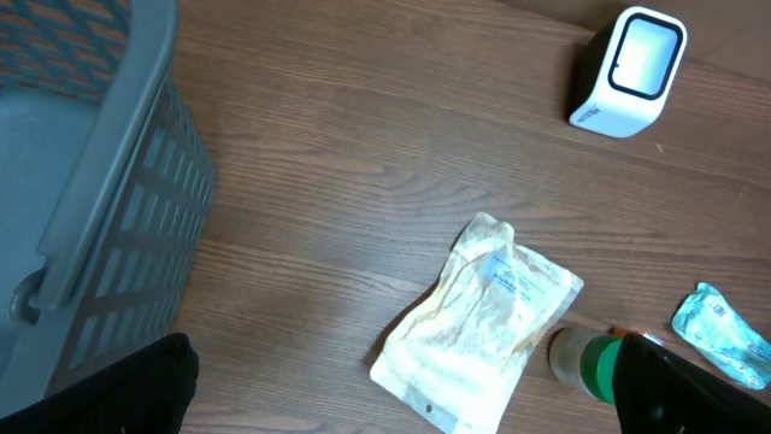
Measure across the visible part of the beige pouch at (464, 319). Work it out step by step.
True size ≈ 12.3 cm
Endpoints: (430, 296), (526, 363)
Size in the image = √((526 − 430)² + (363 − 296)²) = 117 px
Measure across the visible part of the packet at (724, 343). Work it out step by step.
True size ≈ 6.5 cm
Endpoints: (710, 361), (743, 321)
Size in the image = √((743 − 710)² + (361 − 321)²) = 52 px
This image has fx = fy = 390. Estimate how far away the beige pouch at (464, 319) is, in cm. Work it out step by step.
Distance from the camera = focal length × true size ÷ size in the image = 390 × 12.3 ÷ 117 = 41.0 cm
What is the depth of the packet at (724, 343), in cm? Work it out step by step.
Distance from the camera = focal length × true size ÷ size in the image = 390 × 6.5 ÷ 52 = 48.8 cm
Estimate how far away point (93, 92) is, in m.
0.356
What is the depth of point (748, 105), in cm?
54.5
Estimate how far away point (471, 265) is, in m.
0.439
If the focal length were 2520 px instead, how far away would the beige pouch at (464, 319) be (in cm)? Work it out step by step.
Distance from the camera = focal length × true size ÷ size in the image = 2520 × 12.3 ÷ 117 = 264.9 cm
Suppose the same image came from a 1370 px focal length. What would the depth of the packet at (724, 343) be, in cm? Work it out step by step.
Distance from the camera = focal length × true size ÷ size in the image = 1370 × 6.5 ÷ 52 = 171.2 cm
